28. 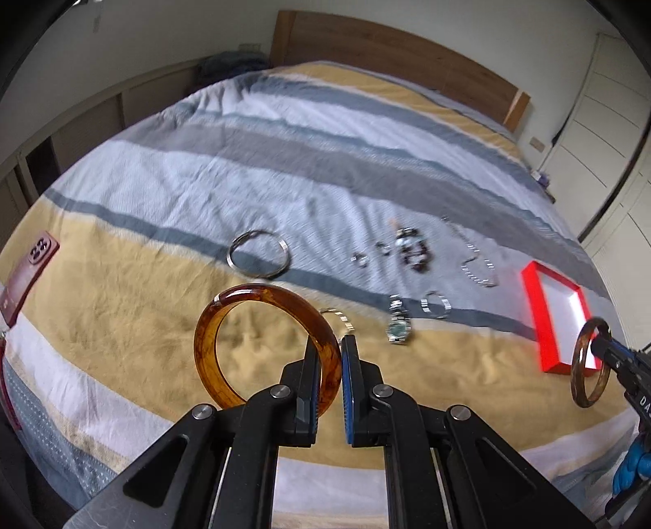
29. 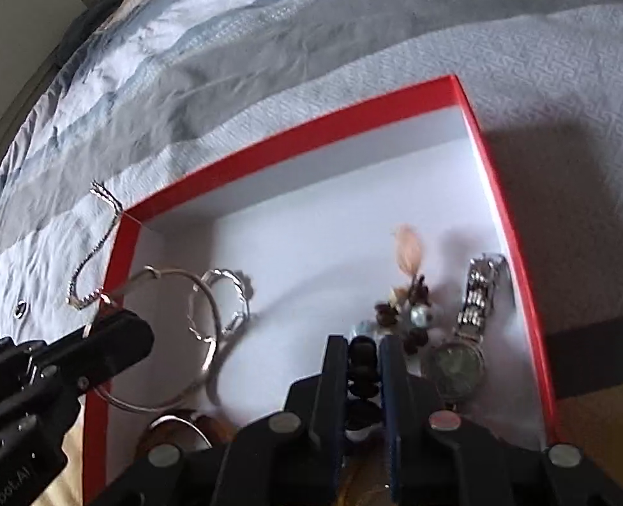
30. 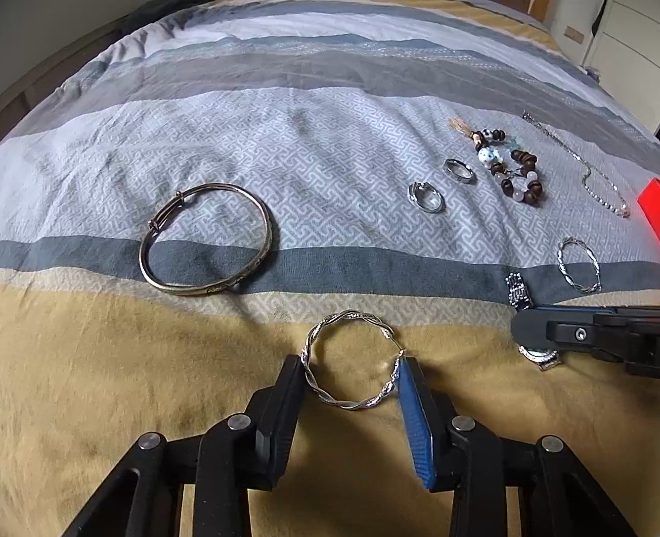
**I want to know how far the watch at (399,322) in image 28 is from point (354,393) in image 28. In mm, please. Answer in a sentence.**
The distance is about 205 millimetres.

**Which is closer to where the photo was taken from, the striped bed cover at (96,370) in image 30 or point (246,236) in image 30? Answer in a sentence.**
The striped bed cover at (96,370) in image 30 is the nearer one.

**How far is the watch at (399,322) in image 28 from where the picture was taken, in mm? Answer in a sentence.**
That's 263 millimetres.

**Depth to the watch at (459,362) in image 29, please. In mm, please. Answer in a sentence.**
I'd say 123 millimetres.

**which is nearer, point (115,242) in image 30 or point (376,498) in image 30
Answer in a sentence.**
Point (376,498) in image 30 sits closer.

